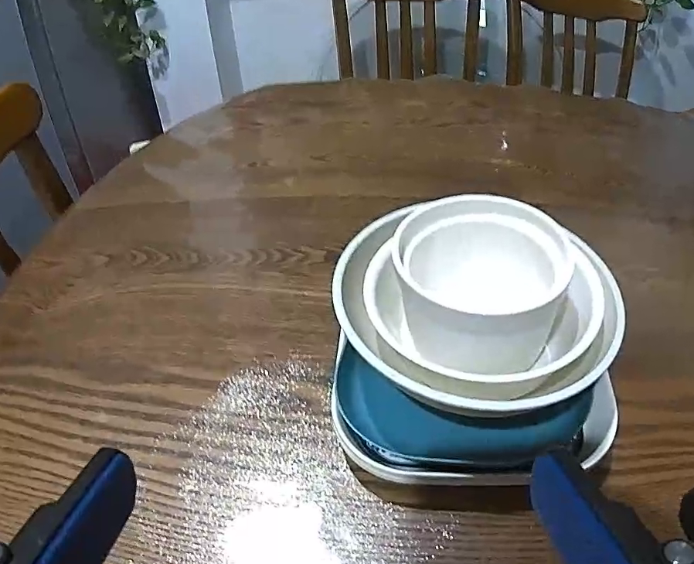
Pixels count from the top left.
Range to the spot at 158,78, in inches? 50.7 inches
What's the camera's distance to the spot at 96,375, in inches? 10.7 inches
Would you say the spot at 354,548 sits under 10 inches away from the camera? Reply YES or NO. YES
